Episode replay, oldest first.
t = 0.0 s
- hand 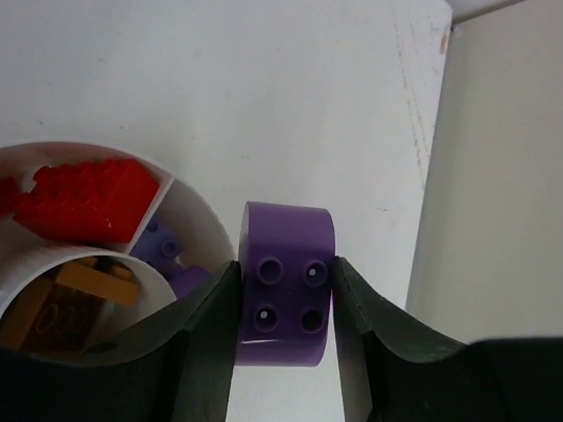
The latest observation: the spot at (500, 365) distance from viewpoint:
3.2 cm
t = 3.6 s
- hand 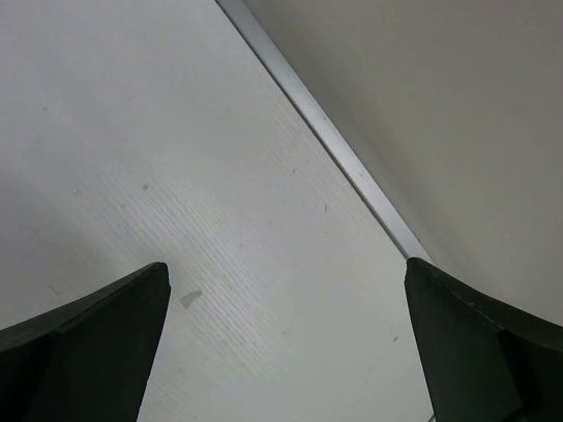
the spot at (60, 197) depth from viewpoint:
29.8 cm
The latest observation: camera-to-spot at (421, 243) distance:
43.6 cm
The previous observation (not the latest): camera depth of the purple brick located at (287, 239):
14.4 cm
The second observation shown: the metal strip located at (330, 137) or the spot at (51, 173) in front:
the spot at (51, 173)
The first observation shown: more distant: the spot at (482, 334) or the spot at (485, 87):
the spot at (485, 87)
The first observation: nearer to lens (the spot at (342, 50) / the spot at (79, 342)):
the spot at (79, 342)
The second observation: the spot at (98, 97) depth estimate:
31.3 cm
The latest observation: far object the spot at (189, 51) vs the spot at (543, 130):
the spot at (189, 51)
